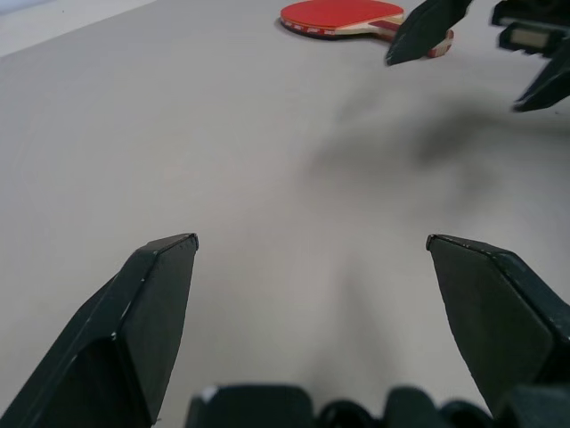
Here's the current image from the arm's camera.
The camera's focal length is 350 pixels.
Input: Relative to the camera, is the spot at (561, 307) nearer than the spot at (561, 86)? (Y/N)
Output: Y.
Input: Please tell me the depth of the spot at (484, 298) as seen from the camera. (Unit: cm)
Output: 7.6
Input: camera to the spot at (362, 34) distance pls
(Unit: cm)
Output: 40.2
Input: Could you tell me how far apart the spot at (484, 298) and the spot at (427, 160) really are? (Unit: cm)
Output: 17.8
Input: Find which of the spot at (427, 160) and the spot at (356, 112) lies farther from the camera.
Output: spot at (356, 112)
